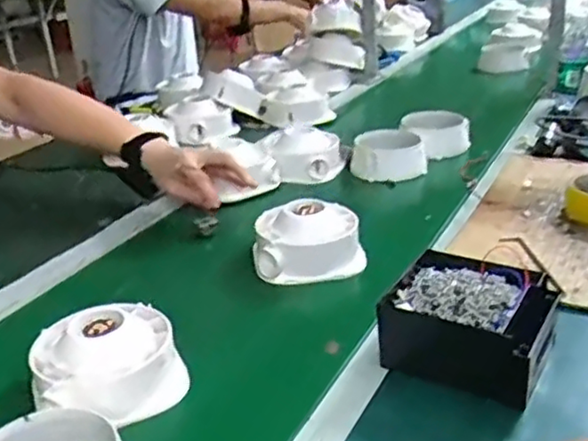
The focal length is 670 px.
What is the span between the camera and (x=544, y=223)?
885 mm

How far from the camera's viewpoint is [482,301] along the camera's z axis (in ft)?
2.011

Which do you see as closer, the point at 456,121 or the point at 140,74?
the point at 456,121

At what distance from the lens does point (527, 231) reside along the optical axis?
0.865 m

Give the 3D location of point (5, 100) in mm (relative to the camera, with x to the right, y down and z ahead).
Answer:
(-464, -193, 1096)

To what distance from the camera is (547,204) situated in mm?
946

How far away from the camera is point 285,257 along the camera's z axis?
811mm

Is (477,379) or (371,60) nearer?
(477,379)

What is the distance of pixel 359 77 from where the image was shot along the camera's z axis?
5.718 feet

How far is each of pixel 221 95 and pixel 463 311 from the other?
3.033 feet

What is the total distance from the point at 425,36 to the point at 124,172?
1.424 m

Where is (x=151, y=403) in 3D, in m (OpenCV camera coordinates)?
(-0.129, 0.166, 0.616)

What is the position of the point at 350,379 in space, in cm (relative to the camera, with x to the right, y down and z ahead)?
(5.2, 14.6, 62.0)

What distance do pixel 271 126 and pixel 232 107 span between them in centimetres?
9.1

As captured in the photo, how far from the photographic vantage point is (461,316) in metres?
0.593

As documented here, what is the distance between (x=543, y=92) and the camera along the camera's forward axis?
1.466 m

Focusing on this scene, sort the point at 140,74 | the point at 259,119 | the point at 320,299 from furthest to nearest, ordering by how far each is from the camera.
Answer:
1. the point at 140,74
2. the point at 259,119
3. the point at 320,299

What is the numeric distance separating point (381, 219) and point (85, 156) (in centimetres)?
49.0

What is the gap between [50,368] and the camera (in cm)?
61.3

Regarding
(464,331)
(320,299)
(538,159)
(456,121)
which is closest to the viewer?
(464,331)

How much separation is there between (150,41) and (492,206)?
4.429ft

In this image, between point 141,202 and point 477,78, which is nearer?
point 141,202

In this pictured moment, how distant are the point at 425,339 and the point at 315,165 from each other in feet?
1.884
